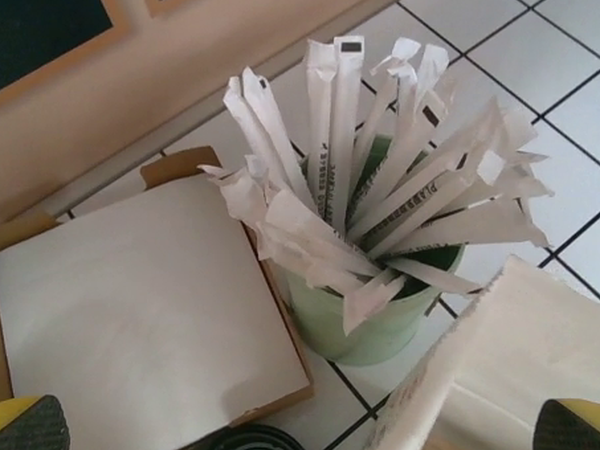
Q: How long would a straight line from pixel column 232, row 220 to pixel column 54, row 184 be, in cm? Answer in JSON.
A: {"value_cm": 19.0}
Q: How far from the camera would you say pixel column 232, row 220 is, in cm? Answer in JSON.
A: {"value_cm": 42.7}
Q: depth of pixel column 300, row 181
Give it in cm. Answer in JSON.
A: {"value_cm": 27.9}
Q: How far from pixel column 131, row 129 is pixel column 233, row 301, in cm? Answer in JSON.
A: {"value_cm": 21.4}
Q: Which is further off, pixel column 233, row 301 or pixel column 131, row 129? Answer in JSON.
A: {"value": "pixel column 131, row 129"}
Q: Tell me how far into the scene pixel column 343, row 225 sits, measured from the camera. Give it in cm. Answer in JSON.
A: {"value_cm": 32.3}
